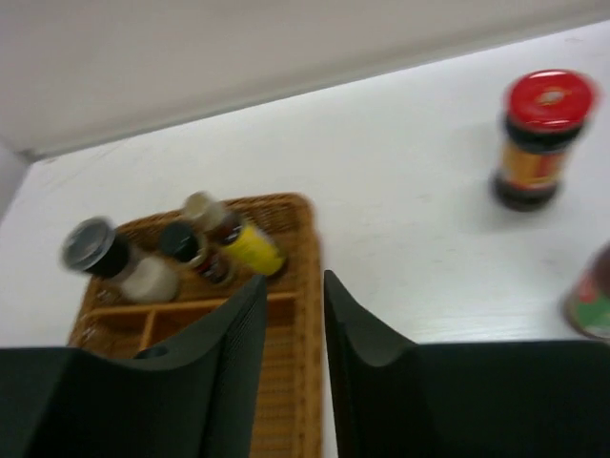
What size is the red-lidded jar near column 536, row 143 along its longest edge? Use metres. 0.136 meters
How wide is the red-lidded jar near column 536, row 143 where the fingers would close on it? Use metres. 0.060 meters
How far is it from the red-lidded jar near column 536, row 143 over to the table near column 410, row 192? Use metres. 0.162 meters
Farther one, the red-lidded jar near column 536, row 143 or the table near column 410, row 192? The table
